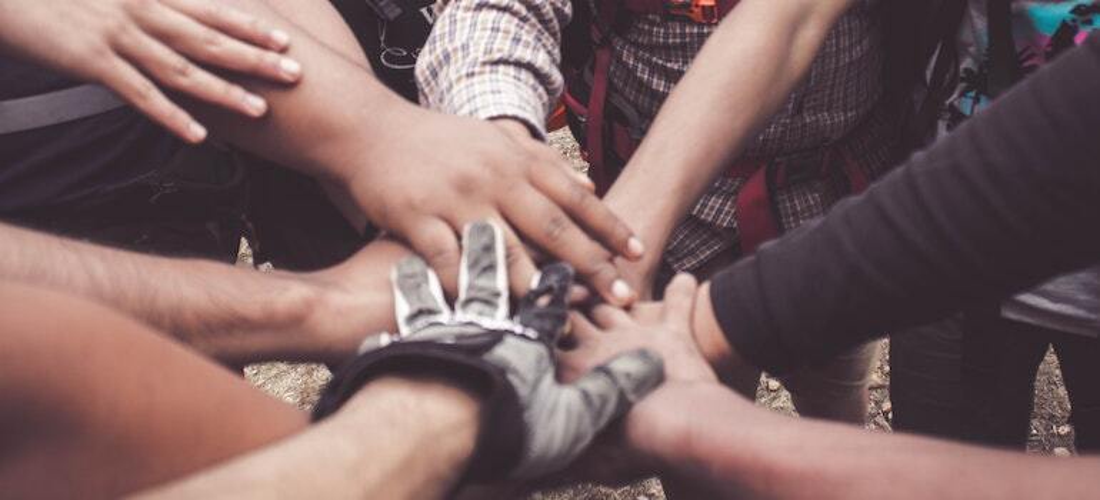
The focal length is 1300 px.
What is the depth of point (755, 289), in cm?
83.8
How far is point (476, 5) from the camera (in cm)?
100.4
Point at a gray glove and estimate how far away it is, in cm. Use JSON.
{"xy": [500, 360], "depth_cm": 76.4}
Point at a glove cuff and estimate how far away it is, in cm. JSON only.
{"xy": [446, 367], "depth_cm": 74.7}
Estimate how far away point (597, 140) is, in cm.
109.4
